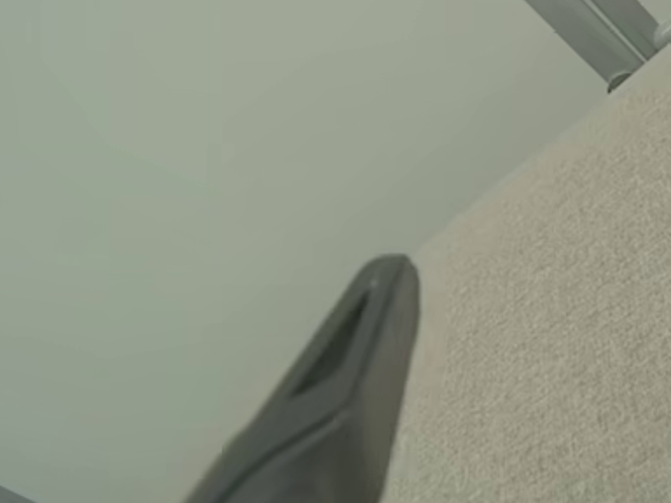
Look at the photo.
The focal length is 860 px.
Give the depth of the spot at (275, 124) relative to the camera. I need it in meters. 0.873 meters.
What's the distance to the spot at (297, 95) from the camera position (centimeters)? 84.9 centimeters.
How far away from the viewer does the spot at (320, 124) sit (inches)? 34.1 inches.
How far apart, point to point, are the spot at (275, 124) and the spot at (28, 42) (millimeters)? 230 millimeters.
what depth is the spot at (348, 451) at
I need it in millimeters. 86 millimeters.
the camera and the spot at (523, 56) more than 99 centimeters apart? No.
